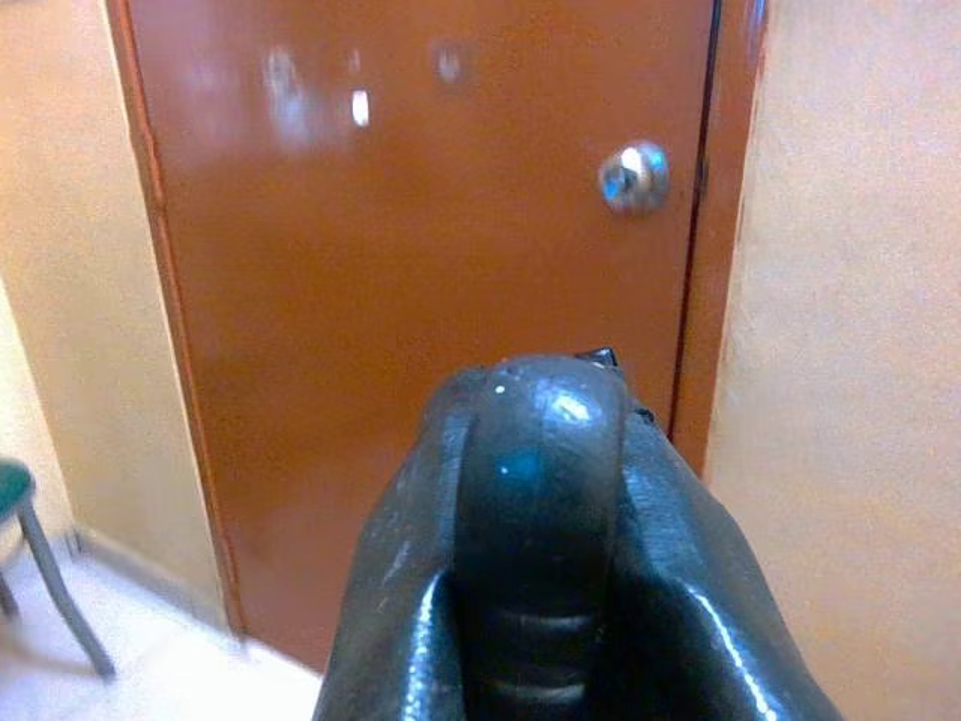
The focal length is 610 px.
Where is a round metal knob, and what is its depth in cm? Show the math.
Pixel: (631, 176)
Edge pixels: (598, 176), (667, 176)
Apparent size = 667 − 598 = 69 px
True size ≈ 6.4 cm
Distance from the camera = focal length × true size ÷ apparent size = 610 × 6.4 ÷ 69 = 56.6 cm
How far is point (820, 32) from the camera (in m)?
0.468
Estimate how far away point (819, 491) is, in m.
0.561
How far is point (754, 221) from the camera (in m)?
0.531
